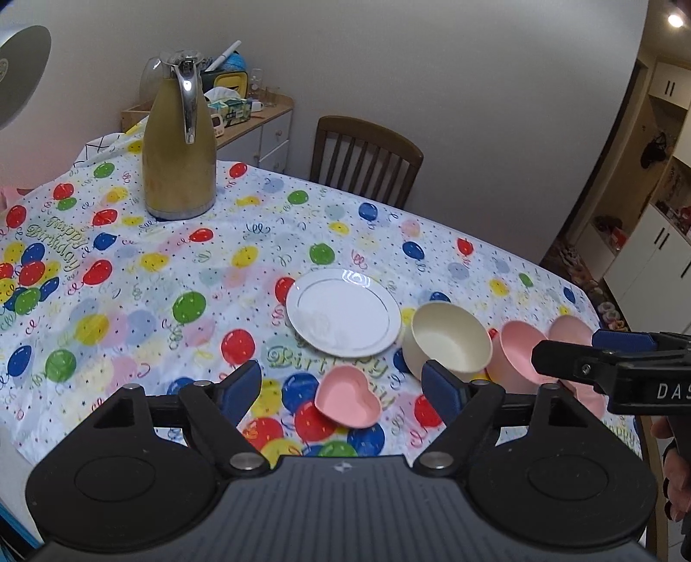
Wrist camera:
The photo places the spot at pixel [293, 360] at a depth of 37 centimetres.
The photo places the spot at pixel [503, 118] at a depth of 102 centimetres.
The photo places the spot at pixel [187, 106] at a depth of 37 centimetres.
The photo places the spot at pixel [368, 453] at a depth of 30 centimetres.
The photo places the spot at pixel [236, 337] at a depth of 37 centimetres.
